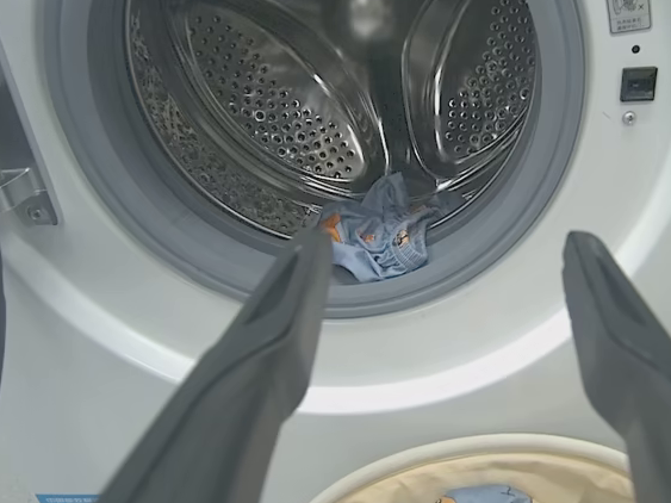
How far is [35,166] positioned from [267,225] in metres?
0.161

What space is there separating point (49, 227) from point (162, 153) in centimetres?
8.9

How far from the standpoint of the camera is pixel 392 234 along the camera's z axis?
0.456 meters

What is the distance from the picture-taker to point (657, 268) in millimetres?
378

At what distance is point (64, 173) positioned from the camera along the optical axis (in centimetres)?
42.8

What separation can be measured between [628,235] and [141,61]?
0.361 m

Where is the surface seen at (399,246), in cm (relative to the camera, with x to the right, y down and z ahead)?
(5.0, -0.3, 45.0)

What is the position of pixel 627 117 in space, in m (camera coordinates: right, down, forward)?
(0.188, -0.085, 0.344)

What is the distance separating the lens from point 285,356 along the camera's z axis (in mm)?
90

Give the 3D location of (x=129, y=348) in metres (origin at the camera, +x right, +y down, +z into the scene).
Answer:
(-0.149, 0.071, 0.488)

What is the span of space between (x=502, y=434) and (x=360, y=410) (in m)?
0.115

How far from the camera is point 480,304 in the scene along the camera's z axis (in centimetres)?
44.2

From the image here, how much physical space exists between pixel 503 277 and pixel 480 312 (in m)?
0.036

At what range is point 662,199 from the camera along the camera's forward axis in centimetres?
35.9

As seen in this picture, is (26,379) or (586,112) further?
(26,379)

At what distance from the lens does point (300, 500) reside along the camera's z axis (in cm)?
54.8

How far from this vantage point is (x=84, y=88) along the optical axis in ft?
1.287

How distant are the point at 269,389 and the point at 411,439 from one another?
436 mm

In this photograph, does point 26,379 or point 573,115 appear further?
point 26,379

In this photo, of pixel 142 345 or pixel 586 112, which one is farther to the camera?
pixel 142 345

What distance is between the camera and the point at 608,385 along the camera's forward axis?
7.7cm
